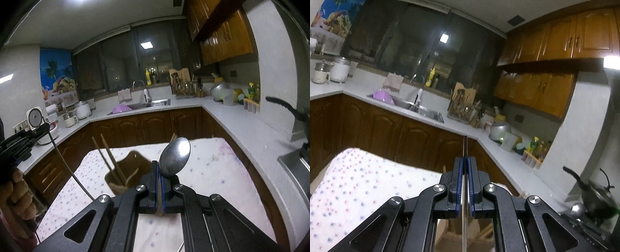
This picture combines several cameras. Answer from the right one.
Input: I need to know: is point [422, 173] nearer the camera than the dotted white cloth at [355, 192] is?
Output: no
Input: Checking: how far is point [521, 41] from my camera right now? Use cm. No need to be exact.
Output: 140 cm
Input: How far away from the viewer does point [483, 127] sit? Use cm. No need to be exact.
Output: 191 cm
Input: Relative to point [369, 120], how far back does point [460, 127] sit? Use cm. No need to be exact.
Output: 41 cm
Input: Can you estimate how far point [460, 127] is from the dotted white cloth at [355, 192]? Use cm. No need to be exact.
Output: 124 cm
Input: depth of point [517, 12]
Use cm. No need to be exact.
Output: 116 cm
